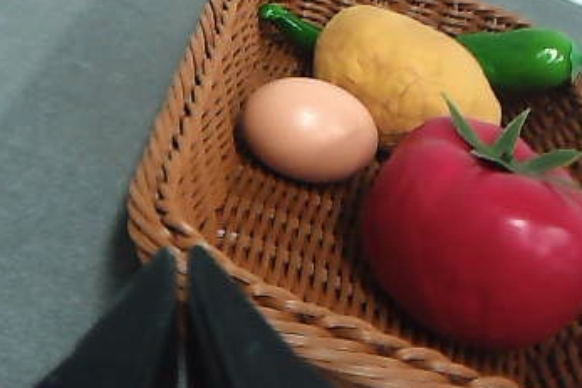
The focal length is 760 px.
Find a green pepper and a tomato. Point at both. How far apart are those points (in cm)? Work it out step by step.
Green pepper: pixel (522, 57), depth ~ 39.2 cm
Tomato: pixel (480, 235), depth ~ 24.7 cm
Offset across the image ~ 10.0 cm
Depth offset = 39.2 - 24.7 = 14.5 cm
Distance = sqrt(offset across the image**2 + depth offset**2) = sqrt(10.0**2 + 14.5**2) = 17.6 cm
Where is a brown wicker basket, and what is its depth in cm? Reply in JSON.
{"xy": [212, 78], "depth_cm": 28.6}
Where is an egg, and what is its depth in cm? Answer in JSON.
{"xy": [311, 126], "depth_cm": 31.4}
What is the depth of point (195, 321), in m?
0.107
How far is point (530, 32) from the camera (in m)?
0.401
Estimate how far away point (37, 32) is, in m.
0.381
